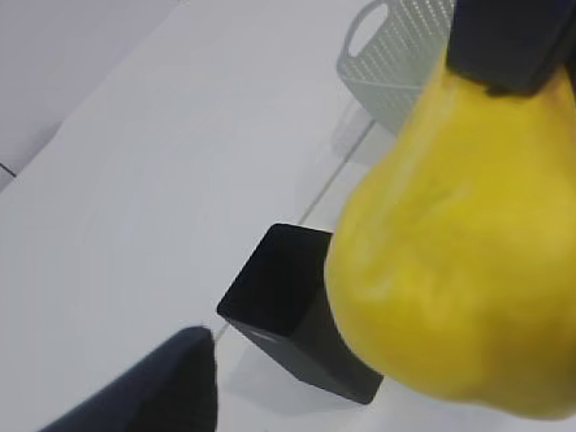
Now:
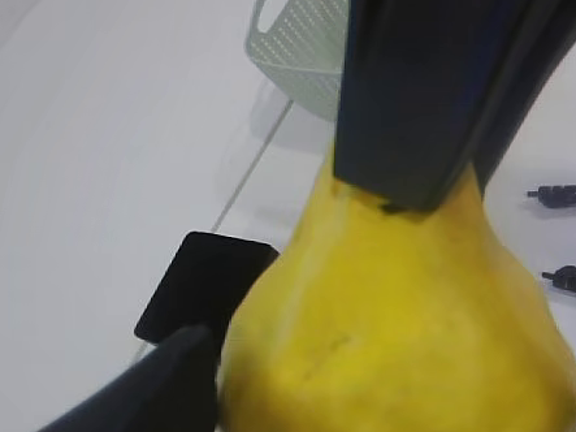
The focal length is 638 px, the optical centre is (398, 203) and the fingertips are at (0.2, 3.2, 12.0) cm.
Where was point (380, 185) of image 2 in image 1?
[489, 67]
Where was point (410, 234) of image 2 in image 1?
[512, 113]
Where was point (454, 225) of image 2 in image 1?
[551, 110]
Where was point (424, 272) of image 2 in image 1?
[523, 143]
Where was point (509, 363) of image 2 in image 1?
out of view
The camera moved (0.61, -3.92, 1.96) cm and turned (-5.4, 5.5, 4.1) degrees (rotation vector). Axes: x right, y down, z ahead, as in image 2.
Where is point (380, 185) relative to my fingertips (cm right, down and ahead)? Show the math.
In image 1: (489, 67)
Lens distortion: small
Without the rotation = (489, 67) rotated by (5.4, -5.5, -4.1) degrees = (416, 0)
Parallax in y = 0 − 185 = -185 px
Pixels from centre = 0 − 203 = -203 px
Depth = (focal length × move down − pixels from centre × move ahead) ÷ parallax = (638 × (-3.92) − (-203) × 1.96) ÷ (-185) = (-2500.96 − (-397.88)) ÷ (-185) = -2103.08 ÷ (-185) = 11.4 cm
Right of the camera = (x − centre x) × depth ÷ focal length = (380 − 398) × 11.4 ÷ 638 = -0.3 cm
Down from the camera = (y − centre y) × depth ÷ focal length = (185 − 203) × 11.4 ÷ 638 = -0.3 cm
From the fingertips = (right, down, depth) − fingertips = (-0.3, -0.3, 11.4) − (0.2, 3.2, 12.0) = (-0.5, -3.5, -0.6) cm
If I closed now, would that point be between the fingertips? no
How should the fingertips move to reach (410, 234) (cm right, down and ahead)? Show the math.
In image 1: (512, 113)
Lens distortion: small
Without the rotation = (512, 113) rotated by (5.4, -5.5, -4.1) degrees = (442, 46)
Parallax in y = 46 − 234 = -188 px
Pixels from centre = 46 − 203 = -157 px
Depth = (focal length × move down − pixels from centre × move ahead) ÷ parallax = (638 × (-3.92) − (-157) × 1.96) ÷ (-188) = (-2500.96 − (-307.72)) ÷ (-188) = -2193.24 ÷ (-188) = 11.7 cm
Right of the camera = (x − centre x) × depth ÷ focal length = (410 − 398) × 11.7 ÷ 638 = 0.2 cm
Down from the camera = (y − centre y) × depth ÷ focal length = (234 − 203) × 11.7 ÷ 638 = 0.6 cm
From the fingertips = (right, down, depth) − fingertips = (0.2, 0.6, 11.7) − (0.2, 3.2, 12.0) = (0.0, -2.6, -0.3) cm
If I closed now, would that point be between the fingertips? no
